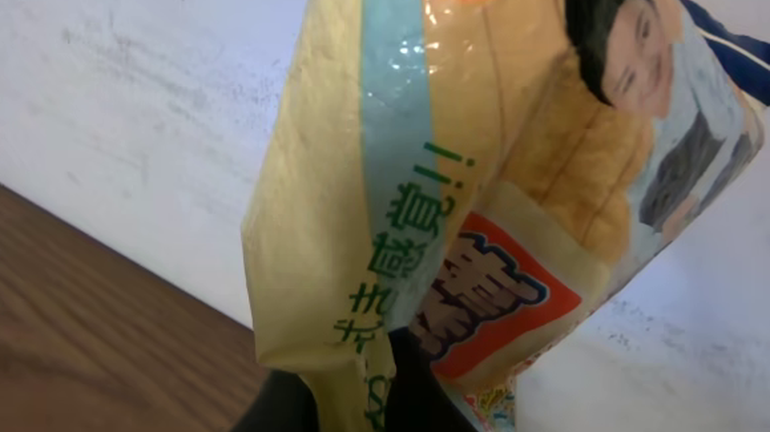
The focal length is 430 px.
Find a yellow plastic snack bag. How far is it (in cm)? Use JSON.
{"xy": [517, 129], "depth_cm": 6.0}
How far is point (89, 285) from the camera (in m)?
0.263
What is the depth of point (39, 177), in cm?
26.5
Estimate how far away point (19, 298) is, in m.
0.247
